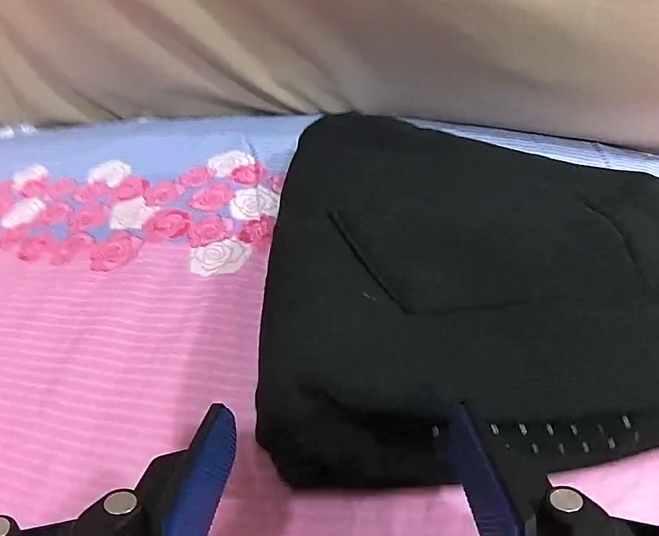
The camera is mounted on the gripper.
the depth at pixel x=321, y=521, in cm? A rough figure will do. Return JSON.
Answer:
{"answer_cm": 15}
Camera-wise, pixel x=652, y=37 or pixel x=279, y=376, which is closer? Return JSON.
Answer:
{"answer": "pixel x=279, y=376"}
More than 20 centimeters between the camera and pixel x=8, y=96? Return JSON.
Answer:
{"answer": true}
